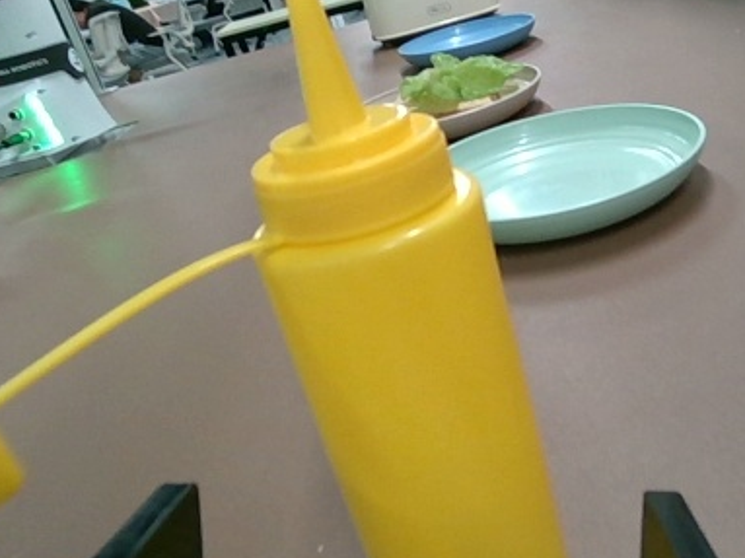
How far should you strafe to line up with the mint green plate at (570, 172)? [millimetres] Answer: For the mint green plate at (570, 172): 77 millimetres to the right.
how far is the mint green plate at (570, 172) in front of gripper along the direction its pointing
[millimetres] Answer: About 355 millimetres.
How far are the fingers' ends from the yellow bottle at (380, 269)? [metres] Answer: Around 0.063 metres, I'd say.
